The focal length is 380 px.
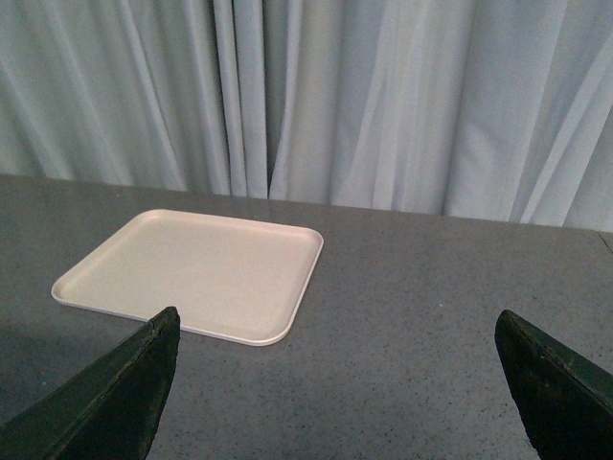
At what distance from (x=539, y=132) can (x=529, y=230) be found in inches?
6.09

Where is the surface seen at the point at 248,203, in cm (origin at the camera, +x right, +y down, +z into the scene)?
(-10.3, -5.5, 67.3)

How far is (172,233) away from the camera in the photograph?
593mm

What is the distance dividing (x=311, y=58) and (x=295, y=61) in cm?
2.7

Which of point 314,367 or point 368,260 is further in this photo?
point 368,260

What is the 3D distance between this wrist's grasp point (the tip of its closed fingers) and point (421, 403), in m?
0.29

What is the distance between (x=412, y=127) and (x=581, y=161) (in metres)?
0.23

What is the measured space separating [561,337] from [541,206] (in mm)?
239

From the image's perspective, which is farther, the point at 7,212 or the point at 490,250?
the point at 7,212

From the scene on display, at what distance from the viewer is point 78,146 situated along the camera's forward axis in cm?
74.2

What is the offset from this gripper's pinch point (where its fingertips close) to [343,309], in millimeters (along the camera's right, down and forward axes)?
(34, 64, 343)

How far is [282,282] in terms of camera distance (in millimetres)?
487

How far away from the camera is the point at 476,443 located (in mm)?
309

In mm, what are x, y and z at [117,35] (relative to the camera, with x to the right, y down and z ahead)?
(-297, -311, 592)

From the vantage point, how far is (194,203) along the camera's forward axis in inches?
26.84

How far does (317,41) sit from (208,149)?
0.843 feet

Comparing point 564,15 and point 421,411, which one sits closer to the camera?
point 421,411

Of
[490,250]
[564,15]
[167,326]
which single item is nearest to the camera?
[167,326]

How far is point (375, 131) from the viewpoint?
0.56 metres

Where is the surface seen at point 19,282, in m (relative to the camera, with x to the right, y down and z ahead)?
(-0.376, 0.062, 0.494)

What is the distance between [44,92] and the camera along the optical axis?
0.69 metres

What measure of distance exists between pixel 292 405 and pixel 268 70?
1.496 feet

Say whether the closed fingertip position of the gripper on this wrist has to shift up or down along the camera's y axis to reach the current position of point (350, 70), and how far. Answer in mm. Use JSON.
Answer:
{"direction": "up", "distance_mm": 247}

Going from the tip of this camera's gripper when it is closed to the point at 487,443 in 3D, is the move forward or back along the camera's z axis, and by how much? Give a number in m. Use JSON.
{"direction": "forward", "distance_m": 0.208}

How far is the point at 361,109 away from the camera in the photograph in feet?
1.76

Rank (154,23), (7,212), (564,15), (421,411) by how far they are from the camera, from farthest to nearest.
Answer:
(7,212), (154,23), (564,15), (421,411)

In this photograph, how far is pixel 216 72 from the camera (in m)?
0.59
